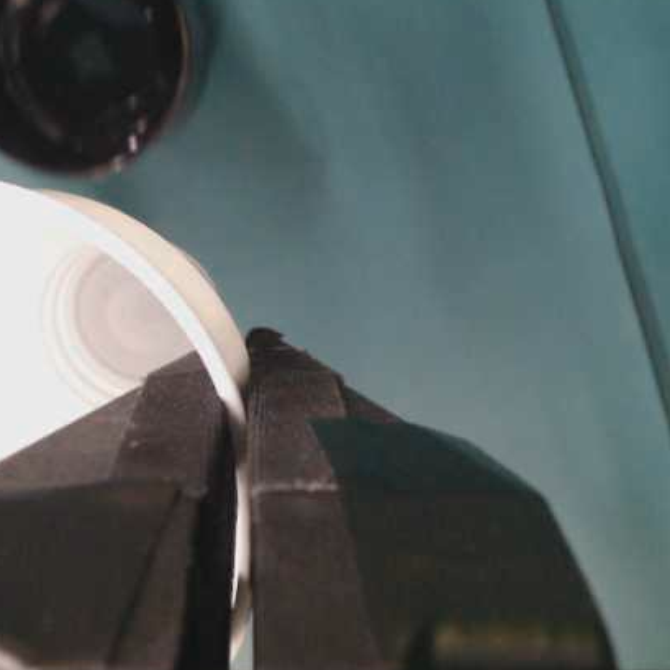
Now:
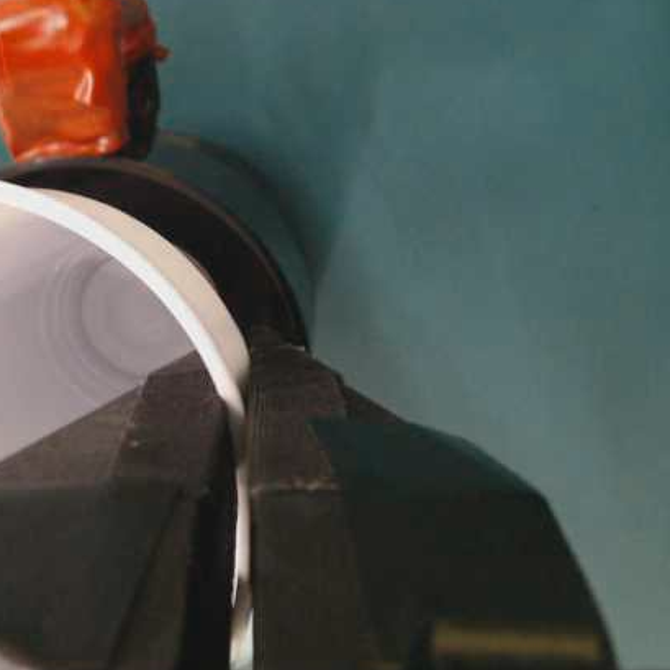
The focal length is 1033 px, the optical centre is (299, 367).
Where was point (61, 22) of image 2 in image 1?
out of view
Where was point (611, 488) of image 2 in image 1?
[429, 199]
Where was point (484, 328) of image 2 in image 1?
[333, 91]
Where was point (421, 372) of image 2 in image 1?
[296, 124]
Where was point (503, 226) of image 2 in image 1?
[338, 22]
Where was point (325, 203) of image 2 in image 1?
[225, 15]
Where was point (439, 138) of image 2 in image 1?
out of view
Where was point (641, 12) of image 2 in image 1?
out of view
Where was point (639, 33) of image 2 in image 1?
out of view
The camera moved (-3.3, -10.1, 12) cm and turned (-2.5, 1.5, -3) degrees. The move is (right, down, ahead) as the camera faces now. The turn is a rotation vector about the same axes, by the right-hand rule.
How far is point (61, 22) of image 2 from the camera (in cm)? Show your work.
Match in image 1: out of view, so can't triangulate
Estimated depth ≈ 14.9 cm
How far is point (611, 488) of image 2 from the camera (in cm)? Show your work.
Match in image 1: (429, 199)
Lens distortion: small
Corrected for the turn = (429, 199) rotated by (2.5, -1.5, 3) degrees = (412, 159)
Shift in y = 159 - 488 = -329 px
Pixels from centre = 159 - 367 = -208 px
Depth = (focal length * move down - pixels from centre * move ahead) / shift = (1033 * (-10.1) - (-208) * 12) / (-329) = (-10433.3 - (-2496)) / (-329) = -7937.3 / (-329) = 24.1 cm
